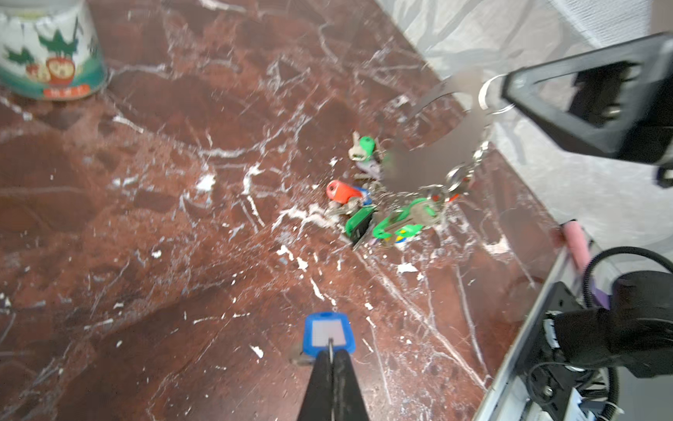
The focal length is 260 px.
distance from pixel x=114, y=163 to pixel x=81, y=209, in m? Approximately 0.047 metres
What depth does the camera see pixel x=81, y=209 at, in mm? Approximately 210 millimetres
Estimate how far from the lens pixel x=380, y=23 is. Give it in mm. Approximately 607 millimetres
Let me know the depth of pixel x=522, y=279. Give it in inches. Approximately 15.9 inches
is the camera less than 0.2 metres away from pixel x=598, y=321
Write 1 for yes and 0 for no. 0
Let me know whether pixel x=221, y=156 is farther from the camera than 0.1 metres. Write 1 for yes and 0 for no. 1
